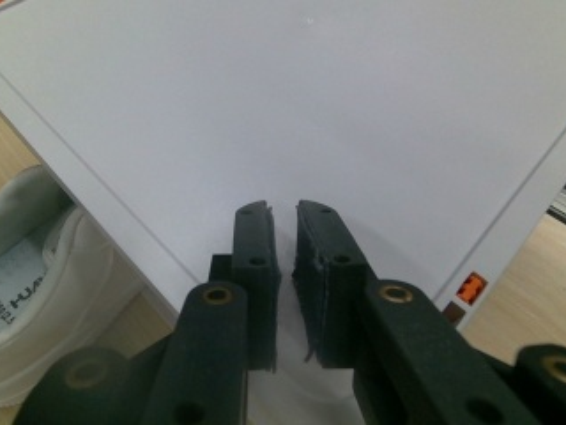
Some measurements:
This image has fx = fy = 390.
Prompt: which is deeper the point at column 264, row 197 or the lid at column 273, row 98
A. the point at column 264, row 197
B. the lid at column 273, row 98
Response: B. the lid at column 273, row 98

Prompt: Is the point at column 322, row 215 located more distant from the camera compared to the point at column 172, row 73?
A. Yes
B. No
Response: B. No

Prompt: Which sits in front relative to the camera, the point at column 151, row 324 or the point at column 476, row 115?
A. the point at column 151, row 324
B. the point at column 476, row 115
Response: B. the point at column 476, row 115

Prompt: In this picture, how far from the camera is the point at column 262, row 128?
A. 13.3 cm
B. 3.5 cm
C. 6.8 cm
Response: A. 13.3 cm

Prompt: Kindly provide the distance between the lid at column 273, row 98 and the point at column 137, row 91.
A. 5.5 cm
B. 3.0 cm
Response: A. 5.5 cm

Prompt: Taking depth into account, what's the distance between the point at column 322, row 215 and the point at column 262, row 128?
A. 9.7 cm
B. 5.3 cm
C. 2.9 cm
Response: B. 5.3 cm

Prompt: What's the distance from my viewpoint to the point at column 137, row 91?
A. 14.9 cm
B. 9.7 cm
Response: A. 14.9 cm

